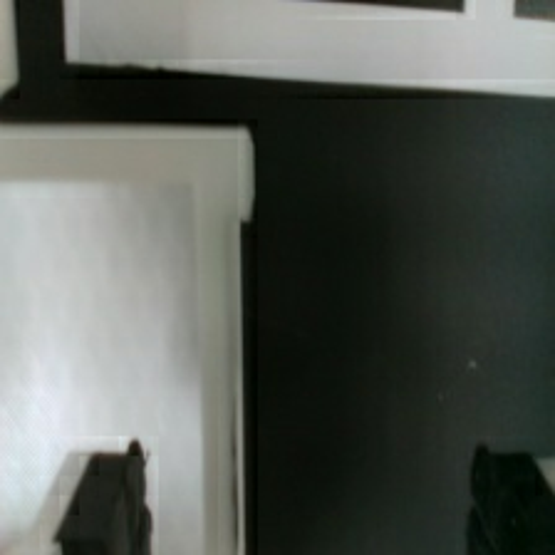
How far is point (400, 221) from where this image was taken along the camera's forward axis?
105 millimetres

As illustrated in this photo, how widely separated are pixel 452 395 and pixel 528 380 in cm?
2.2

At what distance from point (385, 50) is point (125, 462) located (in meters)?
0.082

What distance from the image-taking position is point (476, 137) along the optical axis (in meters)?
0.104

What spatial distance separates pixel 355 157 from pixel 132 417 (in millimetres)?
71

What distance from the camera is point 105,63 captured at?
0.098 meters

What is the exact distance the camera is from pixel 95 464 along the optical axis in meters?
0.078

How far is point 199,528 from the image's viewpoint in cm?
10.9

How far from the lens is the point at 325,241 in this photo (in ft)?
0.343

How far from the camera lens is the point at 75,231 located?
100 millimetres

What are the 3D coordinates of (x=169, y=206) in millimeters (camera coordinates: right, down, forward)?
(-29, -10, 101)

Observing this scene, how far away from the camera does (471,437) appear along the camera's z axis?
11.2 centimetres

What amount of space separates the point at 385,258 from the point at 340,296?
13 mm

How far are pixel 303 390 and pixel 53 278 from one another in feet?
0.221

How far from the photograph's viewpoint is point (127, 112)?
9.9 cm

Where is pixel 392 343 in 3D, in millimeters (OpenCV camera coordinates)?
(31, 11, 108)

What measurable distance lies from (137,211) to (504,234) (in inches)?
3.85

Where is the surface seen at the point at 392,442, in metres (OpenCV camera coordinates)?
(0.031, 0.027, 0.110)
